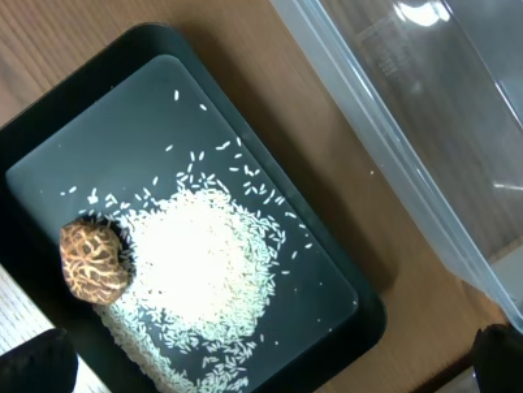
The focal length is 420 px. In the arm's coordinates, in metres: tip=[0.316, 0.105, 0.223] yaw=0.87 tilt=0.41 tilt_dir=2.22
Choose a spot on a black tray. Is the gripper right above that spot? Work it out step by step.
Black tray: at (17, 173)
Going straight down, the gripper lands at: (246, 227)
Gap right in the image ≈ -0.171 m
Gap up in the image ≈ 0.039 m
Image right, in the arm's axes = (cos(yaw), sin(yaw)) = (cos(0.87), sin(0.87)) = (0.645, 0.764)
Image up, in the arm's axes = (-sin(yaw), cos(yaw)) = (-0.764, 0.645)
Move = gap right × image right + gap up × image up = -0.171 × (0.645, 0.764) + 0.039 × (-0.764, 0.645) = (-0.140, -0.105) m
Goal = tip + move = (0.316, 0.105) + (-0.140, -0.105) = (0.176, 0.000) m
Length of the move = √((-0.140)² + (-0.105)²) = 0.175 m
Lined up (within 0.02 m)? 0.175 ≥ 0.02, so no
